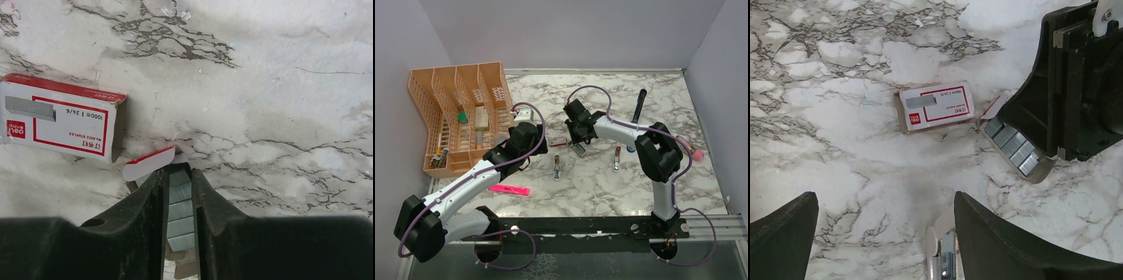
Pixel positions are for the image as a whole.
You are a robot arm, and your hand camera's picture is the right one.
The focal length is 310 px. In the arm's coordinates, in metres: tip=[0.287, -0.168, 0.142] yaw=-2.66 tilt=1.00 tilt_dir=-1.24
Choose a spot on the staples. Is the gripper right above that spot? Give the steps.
Staples: at (1016, 148)
Spot straight below the gripper: (857, 196)
Offset right in the picture ≈ 0.156 m
Offset up in the picture ≈ 0.047 m
Picture right, in the arm's axes = (cos(yaw), sin(yaw)) = (cos(-2.66), sin(-2.66)) = (-0.886, -0.463)
Picture up, in the arm's axes = (-sin(yaw), cos(yaw)) = (0.463, -0.886)
Move = offset right * picture right + offset up * picture up = 0.156 * (-0.886, -0.463) + 0.047 * (0.463, -0.886) = (-0.116, -0.114) m
Goal = tip + move = (0.287, -0.168) + (-0.116, -0.114) = (0.171, -0.282) m
Distance to move = sqrt((-0.116)^2 + (-0.114)^2) = 0.163 m
Lined up (within 0.02 m)? 0.163 >= 0.02, so no
